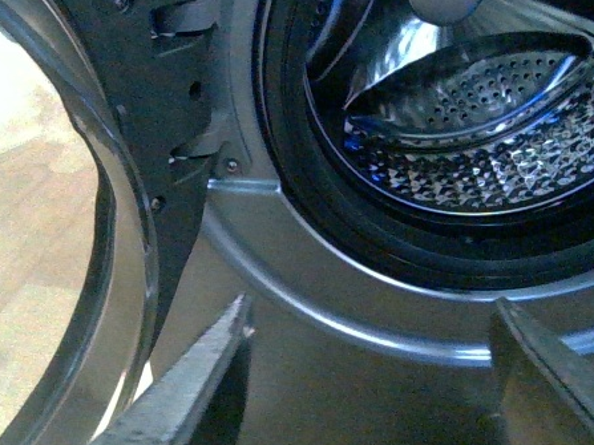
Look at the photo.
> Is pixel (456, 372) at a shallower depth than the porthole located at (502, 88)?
yep
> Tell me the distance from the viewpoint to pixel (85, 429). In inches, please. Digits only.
11.1
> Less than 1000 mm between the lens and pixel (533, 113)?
yep
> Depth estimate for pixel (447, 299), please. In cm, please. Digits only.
46.6
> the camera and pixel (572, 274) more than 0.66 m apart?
nope
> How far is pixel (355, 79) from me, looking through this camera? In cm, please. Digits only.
81.0
